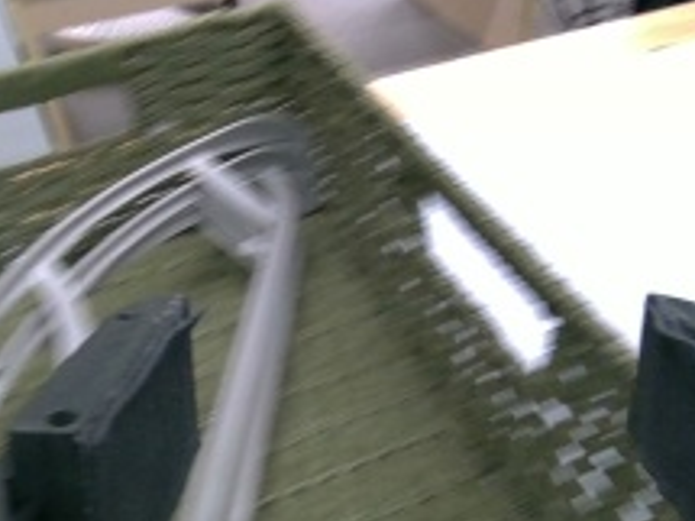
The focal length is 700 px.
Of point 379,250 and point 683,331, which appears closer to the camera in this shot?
point 683,331

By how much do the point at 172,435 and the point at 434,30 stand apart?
2.08 metres

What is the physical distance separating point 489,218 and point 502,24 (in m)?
1.82

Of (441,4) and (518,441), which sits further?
(441,4)

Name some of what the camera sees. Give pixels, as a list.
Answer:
- hanger bar [244,383]

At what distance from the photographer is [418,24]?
2063 mm

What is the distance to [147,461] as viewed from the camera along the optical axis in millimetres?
80

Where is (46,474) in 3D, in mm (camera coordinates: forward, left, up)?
(67, 29, -21)

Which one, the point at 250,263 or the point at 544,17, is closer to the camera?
the point at 250,263

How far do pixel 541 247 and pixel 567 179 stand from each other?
0.07 meters

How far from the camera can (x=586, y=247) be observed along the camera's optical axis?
15.29 inches

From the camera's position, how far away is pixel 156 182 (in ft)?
1.16

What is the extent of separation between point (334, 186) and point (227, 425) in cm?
13.7

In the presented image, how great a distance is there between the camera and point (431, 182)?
9.80 inches

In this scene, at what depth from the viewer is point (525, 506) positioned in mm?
254

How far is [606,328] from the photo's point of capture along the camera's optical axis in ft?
0.60

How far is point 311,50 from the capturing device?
0.32 metres

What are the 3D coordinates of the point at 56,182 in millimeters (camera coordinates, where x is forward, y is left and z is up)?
(353, 146, 39)
